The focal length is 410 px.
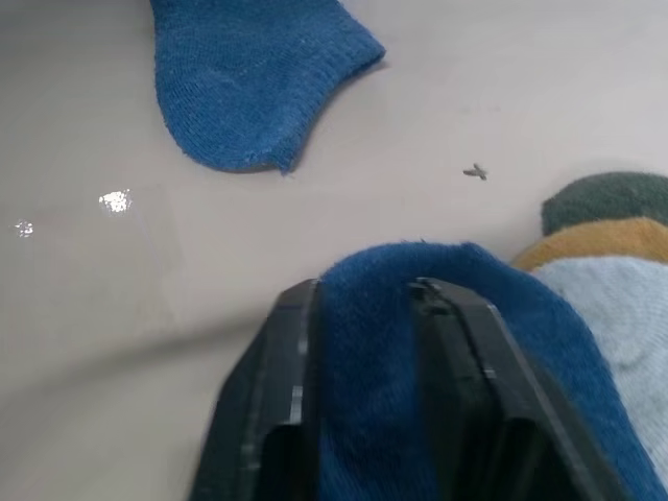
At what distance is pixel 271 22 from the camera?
0.552ft

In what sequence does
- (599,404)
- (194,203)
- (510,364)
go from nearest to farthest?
1. (510,364)
2. (599,404)
3. (194,203)

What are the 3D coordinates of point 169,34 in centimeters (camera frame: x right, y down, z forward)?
(-6.2, -8.4, 16.0)

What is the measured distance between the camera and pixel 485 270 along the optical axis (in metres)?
0.108

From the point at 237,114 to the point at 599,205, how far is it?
129 mm

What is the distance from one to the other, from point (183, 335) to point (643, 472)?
0.108 metres

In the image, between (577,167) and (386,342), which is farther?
(577,167)

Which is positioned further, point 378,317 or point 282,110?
point 282,110

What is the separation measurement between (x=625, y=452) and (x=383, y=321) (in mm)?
56

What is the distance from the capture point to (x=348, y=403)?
93mm

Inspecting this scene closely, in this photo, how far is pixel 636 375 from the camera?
0.327ft

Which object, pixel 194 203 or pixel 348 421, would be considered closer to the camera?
pixel 348 421

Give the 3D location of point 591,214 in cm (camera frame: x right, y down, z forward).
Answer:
(8.8, -1.2, 13.7)

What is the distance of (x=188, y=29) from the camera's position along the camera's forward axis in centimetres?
16.1

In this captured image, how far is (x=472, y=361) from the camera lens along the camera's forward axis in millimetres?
66

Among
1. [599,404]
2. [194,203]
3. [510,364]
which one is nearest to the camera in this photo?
[510,364]

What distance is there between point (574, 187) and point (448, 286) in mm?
89

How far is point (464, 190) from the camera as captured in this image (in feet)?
0.473

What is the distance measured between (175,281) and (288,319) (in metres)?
0.054

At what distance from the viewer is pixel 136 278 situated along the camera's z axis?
0.117 m

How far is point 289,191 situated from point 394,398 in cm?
7.3

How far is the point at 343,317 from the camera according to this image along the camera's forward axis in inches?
3.87

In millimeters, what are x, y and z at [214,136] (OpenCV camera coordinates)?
(-39, -39, 141)
